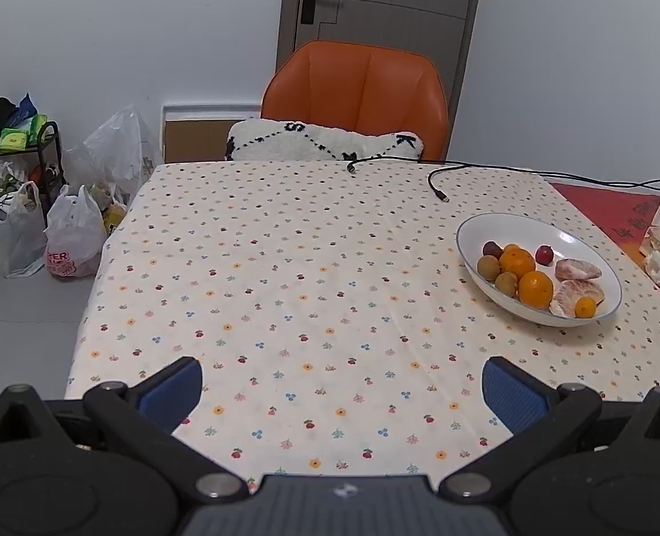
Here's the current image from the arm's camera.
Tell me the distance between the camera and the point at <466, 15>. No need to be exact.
Around 169 centimetres.
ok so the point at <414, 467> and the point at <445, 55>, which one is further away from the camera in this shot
The point at <445, 55> sits farther back.
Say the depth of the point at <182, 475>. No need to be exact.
6 centimetres, roughly.
